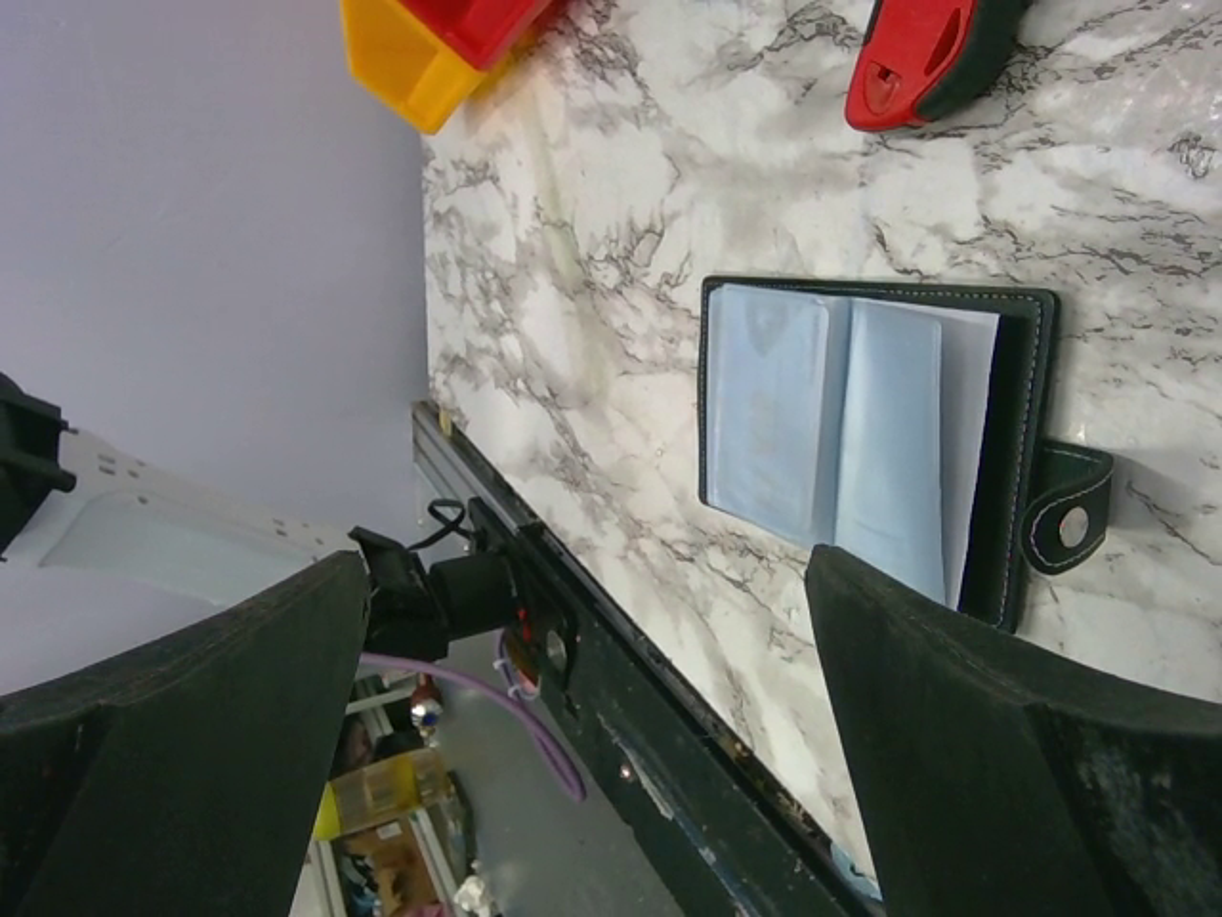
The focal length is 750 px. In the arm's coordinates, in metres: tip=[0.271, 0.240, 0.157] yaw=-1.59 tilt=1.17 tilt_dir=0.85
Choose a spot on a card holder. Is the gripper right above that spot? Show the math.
Card holder: at (1033, 520)
Where the gripper would land: (1001, 476)
Error right in the image ≈ 0.024 m
Error up in the image ≈ -0.003 m
Image right, in the arm's axes = (cos(yaw), sin(yaw)) = (cos(-1.59), sin(-1.59)) = (-0.019, -1.000)
Image up, in the arm's axes = (-sin(yaw), cos(yaw)) = (1.000, -0.019)
Move = error right · image right + error up · image up = 0.024 · (-0.019, -1.000) + (-0.003) · (1.000, -0.019) = (-0.003, -0.024) m
Target = tip + move = (0.271, 0.240) + (-0.003, -0.024) = (0.268, 0.216) m
Length of the move = √((-0.003)² + (-0.024)²) = 0.024 m
Lined up (within 0.02 m)? 0.024 ≥ 0.02, so no
